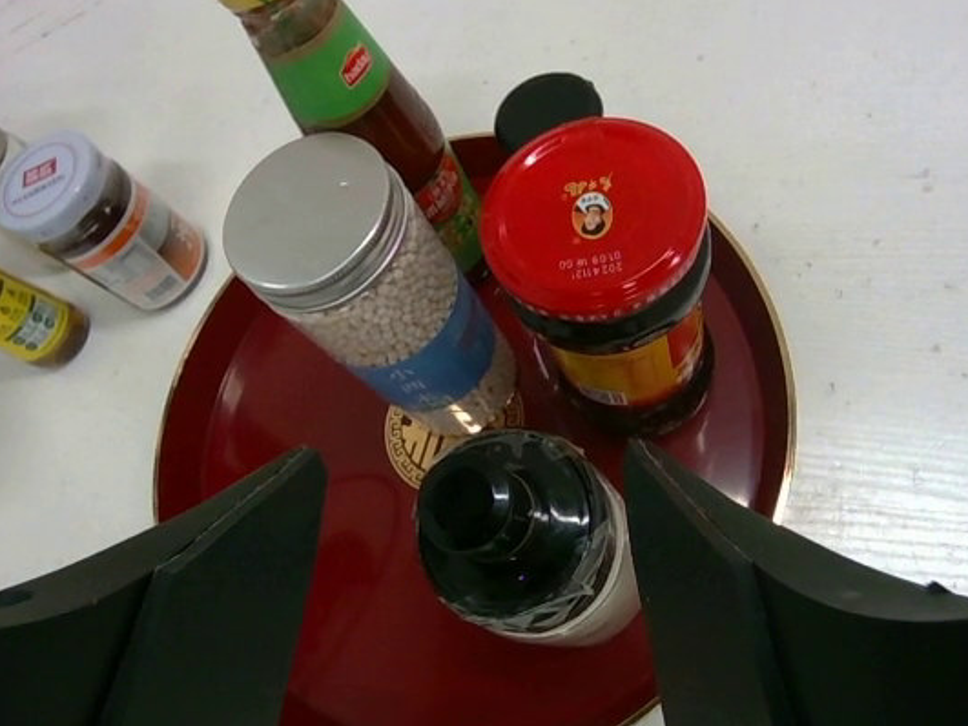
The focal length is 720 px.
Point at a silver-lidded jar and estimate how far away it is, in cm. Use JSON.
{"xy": [367, 280], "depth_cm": 21.5}
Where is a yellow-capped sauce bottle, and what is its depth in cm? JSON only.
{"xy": [319, 33], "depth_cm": 23.3}
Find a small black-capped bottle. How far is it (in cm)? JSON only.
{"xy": [547, 106], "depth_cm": 26.2}
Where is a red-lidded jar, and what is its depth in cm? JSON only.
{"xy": [620, 259], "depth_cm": 19.6}
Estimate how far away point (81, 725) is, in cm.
6.4
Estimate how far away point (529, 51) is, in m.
0.424
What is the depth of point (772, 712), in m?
0.070
